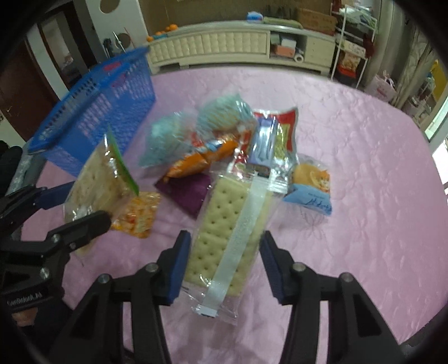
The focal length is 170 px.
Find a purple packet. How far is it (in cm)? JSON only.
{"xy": [187, 191], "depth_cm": 19.1}
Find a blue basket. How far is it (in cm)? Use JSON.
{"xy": [114, 96], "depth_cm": 16.6}
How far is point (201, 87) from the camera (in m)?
0.315
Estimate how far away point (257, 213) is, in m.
0.101
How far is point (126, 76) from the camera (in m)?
0.171
